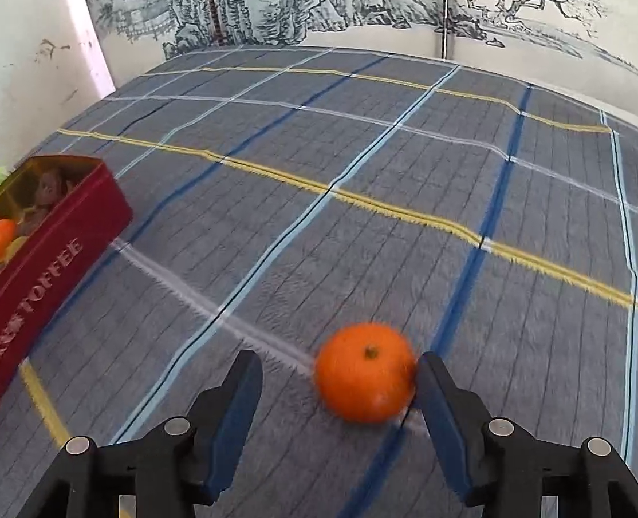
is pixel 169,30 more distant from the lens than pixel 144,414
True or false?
True.
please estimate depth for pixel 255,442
I'd say 0.126 m.
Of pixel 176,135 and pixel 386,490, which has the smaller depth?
I'd say pixel 386,490.
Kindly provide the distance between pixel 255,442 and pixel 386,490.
Roughly 0.055 m.
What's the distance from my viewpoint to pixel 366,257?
That's 0.186 m.
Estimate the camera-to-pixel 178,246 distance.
Maybe 0.209 m.
